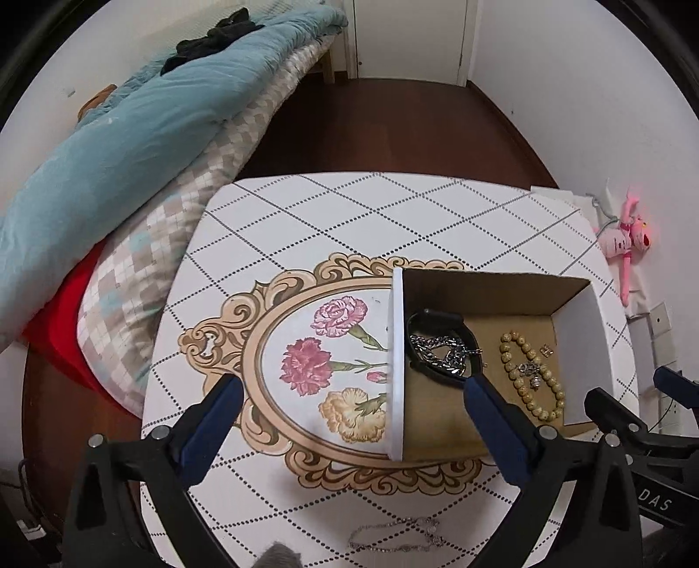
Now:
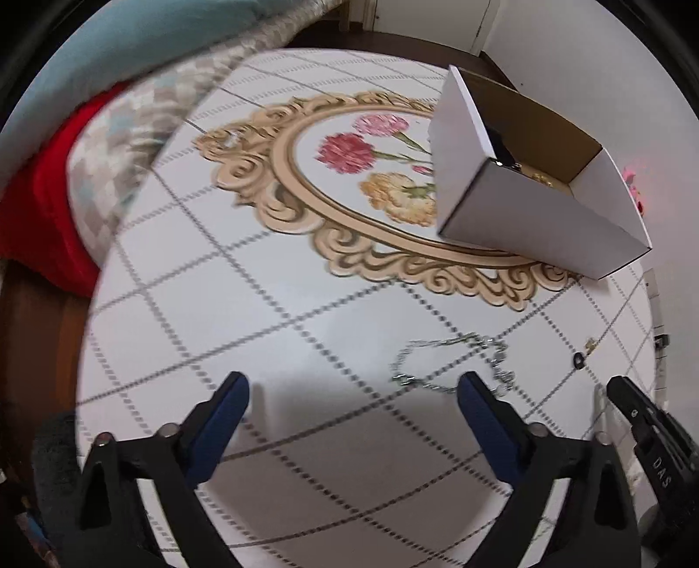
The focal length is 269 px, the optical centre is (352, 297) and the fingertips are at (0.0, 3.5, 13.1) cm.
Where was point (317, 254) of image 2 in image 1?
[290, 471]
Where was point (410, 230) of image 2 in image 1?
[361, 447]
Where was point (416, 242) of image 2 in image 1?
[365, 458]
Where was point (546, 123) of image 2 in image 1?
[511, 285]
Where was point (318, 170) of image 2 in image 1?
[283, 392]
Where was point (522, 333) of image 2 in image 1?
[457, 509]
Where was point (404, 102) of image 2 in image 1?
[365, 266]
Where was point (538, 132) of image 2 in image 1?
[504, 291]
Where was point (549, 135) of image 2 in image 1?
[520, 291]
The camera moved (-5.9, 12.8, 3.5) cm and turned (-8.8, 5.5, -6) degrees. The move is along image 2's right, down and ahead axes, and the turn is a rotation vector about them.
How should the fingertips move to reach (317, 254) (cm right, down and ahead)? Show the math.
In image 1: (290, 471)
Lens distortion: too large to triangulate
Depth by eye ≈ 15.3 cm
Right of the camera = (x - centre x) * depth / focal length = (317 - 352) * 15.3 / 269 = -2.0 cm
Down from the camera = (y - centre y) * depth / focal length = (254 - 297) * 15.3 / 269 = -2.4 cm
Offset = (right, down, depth) - fingertips = (-2.0, -2.4, 15.3) - (0.0, 3.5, 13.1) = (-2.0, -5.9, 2.2) cm
Would closing now pinch that exact spot? no
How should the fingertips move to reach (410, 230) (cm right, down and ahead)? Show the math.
In image 1: (361, 447)
Lens distortion: too large to triangulate
Depth by eye ≈ 16.4 cm
Right of the camera ≈ 3.7 cm
Down from the camera ≈ -4.2 cm
Offset = (right, down, depth) - fingertips = (3.7, -4.2, 16.4) - (0.0, 3.5, 13.1) = (3.7, -7.7, 3.3) cm
Would closing now pinch that exact spot? no
